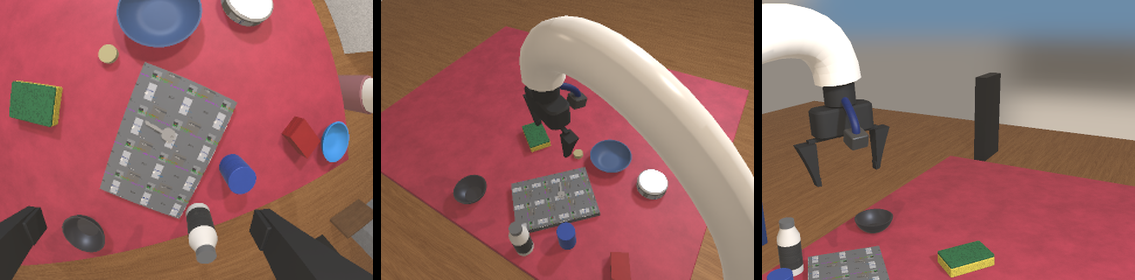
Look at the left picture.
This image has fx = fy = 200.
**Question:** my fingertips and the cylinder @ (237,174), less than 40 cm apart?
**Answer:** yep

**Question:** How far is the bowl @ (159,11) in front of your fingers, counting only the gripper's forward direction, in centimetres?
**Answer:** 24.7

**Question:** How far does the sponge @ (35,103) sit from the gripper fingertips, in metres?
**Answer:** 0.321

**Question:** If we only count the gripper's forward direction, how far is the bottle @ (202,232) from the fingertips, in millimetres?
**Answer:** 162

